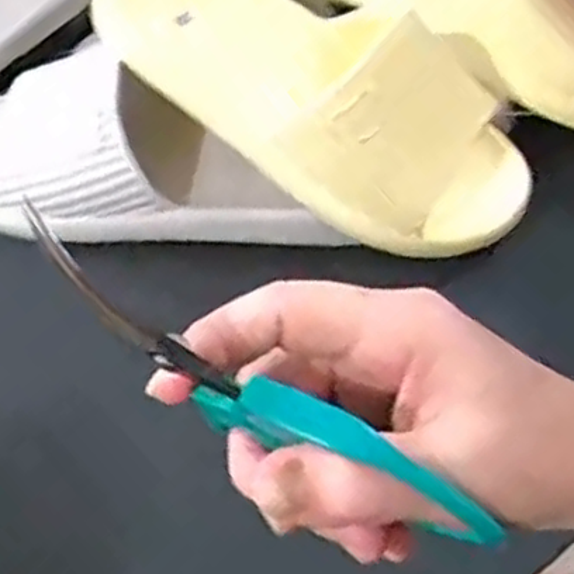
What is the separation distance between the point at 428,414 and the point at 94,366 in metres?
0.433

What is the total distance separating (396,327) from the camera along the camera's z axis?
24.9cm

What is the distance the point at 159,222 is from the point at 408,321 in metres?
0.265

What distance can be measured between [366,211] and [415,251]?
0.107 feet

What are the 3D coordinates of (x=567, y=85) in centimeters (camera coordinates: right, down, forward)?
(16.0, -11.5, 52.5)

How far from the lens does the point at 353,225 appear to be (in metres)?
0.467

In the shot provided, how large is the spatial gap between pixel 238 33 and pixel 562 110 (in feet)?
0.632

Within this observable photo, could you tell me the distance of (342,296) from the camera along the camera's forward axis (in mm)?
253

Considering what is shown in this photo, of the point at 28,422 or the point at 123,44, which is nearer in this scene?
the point at 123,44

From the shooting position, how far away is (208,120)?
47.7 centimetres

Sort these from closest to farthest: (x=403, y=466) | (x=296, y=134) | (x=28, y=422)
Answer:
(x=403, y=466), (x=296, y=134), (x=28, y=422)

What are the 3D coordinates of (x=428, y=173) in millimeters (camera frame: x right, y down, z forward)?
(73, -58, 473)

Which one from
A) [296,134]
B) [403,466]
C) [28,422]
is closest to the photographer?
[403,466]

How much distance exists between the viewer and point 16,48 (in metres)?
0.565

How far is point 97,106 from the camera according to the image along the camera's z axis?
484mm

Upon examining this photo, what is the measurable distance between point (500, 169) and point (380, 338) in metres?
0.279

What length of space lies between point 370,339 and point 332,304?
0.014 meters

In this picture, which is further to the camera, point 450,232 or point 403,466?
point 450,232

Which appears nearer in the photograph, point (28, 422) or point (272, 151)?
point (272, 151)

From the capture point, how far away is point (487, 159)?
19.56 inches

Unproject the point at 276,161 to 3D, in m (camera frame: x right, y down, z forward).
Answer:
(-0.005, -0.064, 0.464)

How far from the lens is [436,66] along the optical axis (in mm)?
484

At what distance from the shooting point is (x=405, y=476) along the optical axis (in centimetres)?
22.7
